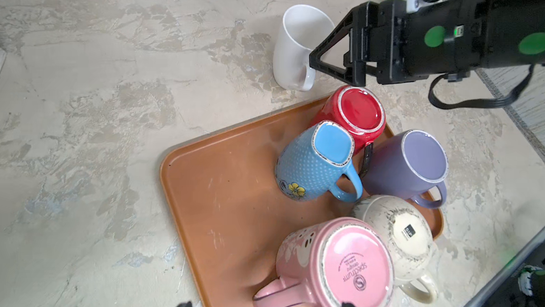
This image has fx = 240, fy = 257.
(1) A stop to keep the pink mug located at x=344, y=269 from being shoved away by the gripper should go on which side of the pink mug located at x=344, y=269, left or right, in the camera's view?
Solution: Right
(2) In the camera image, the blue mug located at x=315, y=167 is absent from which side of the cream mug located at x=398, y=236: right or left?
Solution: Right
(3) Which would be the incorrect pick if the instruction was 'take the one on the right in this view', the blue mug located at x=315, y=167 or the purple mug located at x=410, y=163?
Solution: The blue mug
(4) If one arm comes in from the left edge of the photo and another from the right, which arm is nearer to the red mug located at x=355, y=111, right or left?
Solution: Right
